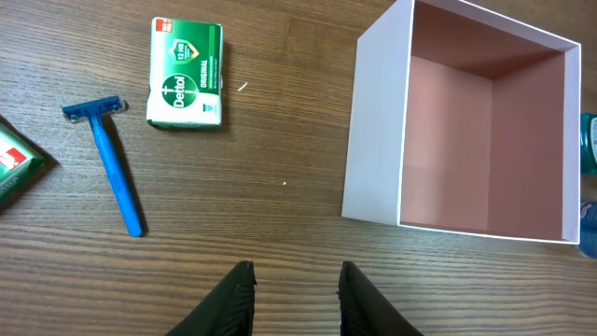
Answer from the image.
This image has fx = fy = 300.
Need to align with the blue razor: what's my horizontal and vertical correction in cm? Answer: 16.2 centimeters to the left / 1.0 centimeters up.
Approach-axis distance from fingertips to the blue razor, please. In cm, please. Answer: 15.8 centimeters.
